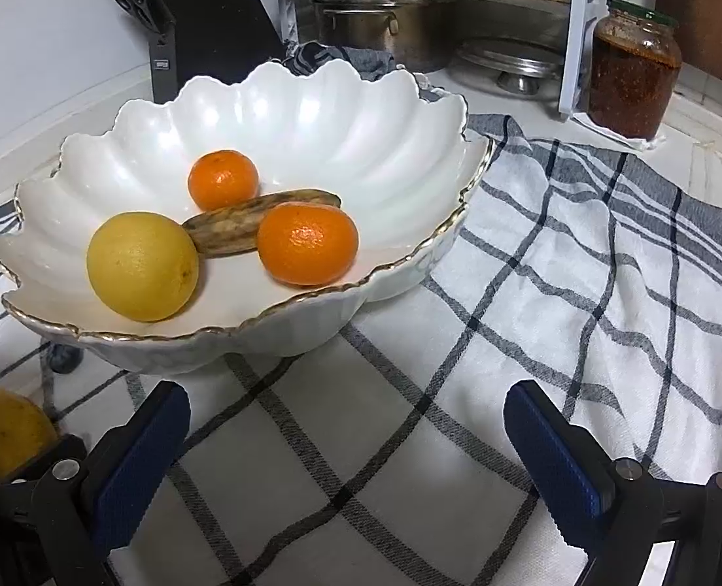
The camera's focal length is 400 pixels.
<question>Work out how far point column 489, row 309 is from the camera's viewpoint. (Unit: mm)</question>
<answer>about 200 mm</answer>
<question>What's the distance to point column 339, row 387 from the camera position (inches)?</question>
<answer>about 6.9 in</answer>
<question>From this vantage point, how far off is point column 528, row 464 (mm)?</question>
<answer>about 93 mm</answer>
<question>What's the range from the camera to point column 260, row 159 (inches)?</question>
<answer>about 11.7 in</answer>
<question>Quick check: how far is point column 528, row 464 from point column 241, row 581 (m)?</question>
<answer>about 0.108 m</answer>
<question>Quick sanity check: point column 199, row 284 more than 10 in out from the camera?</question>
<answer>no</answer>
